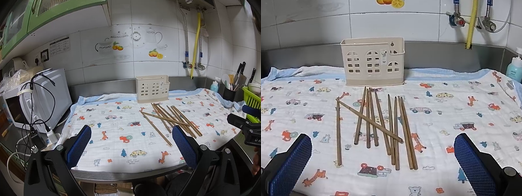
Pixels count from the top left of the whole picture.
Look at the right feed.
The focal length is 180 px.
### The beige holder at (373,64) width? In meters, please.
0.187 m

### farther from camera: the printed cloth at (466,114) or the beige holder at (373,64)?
the beige holder

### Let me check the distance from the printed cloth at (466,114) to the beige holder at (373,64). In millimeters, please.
307 mm

